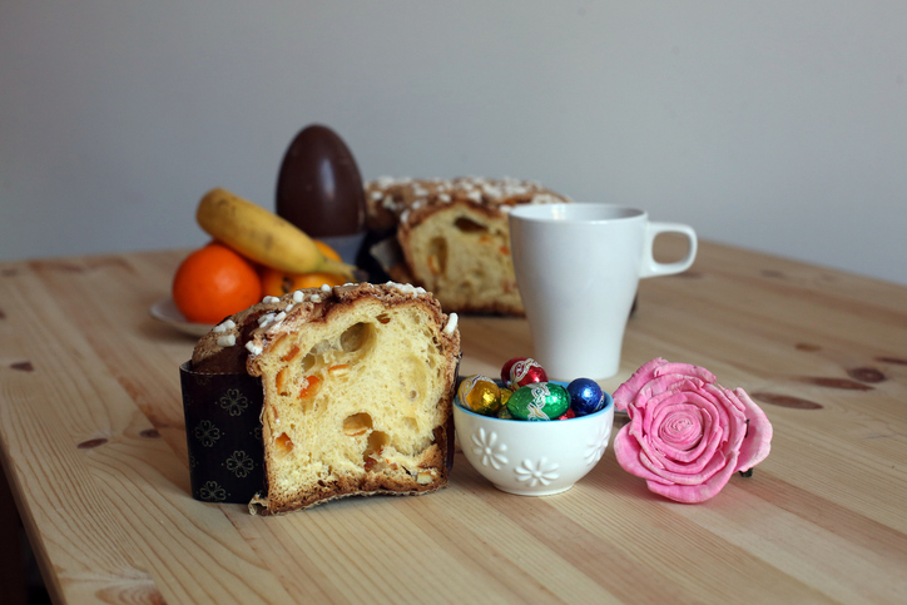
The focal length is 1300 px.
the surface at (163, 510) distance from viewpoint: 72.7 cm.
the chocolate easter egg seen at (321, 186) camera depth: 114.9 cm.
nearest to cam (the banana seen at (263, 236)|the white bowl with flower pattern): The white bowl with flower pattern.
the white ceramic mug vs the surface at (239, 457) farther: The white ceramic mug.
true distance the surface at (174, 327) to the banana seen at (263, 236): 11.1 cm.
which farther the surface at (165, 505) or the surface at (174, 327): The surface at (174, 327).
